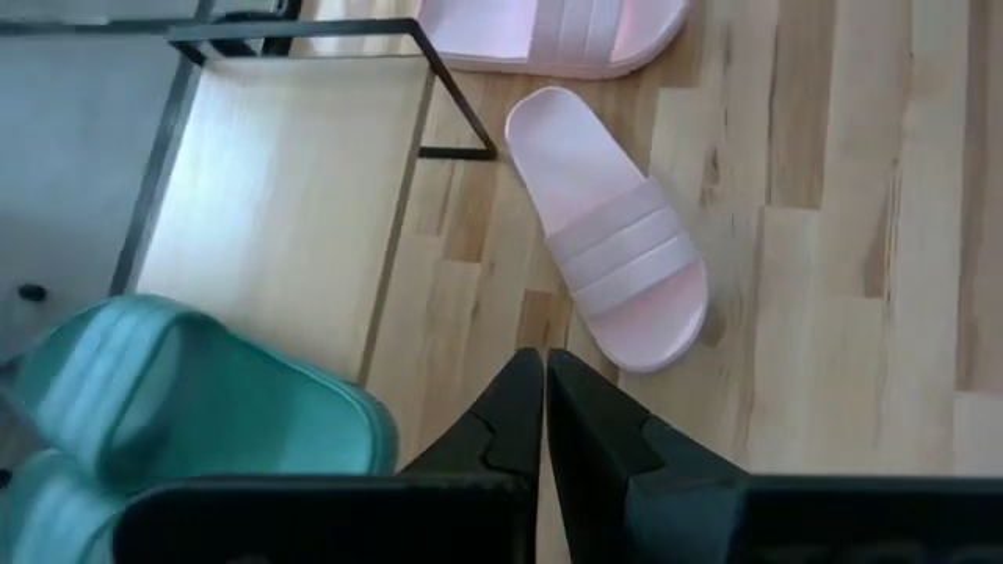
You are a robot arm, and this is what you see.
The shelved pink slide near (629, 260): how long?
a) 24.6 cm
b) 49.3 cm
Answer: a
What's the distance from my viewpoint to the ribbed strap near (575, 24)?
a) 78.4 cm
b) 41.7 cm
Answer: b
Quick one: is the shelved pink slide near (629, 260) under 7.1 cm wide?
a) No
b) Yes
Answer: a
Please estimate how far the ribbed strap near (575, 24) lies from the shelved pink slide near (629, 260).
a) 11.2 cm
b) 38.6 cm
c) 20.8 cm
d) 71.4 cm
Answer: c
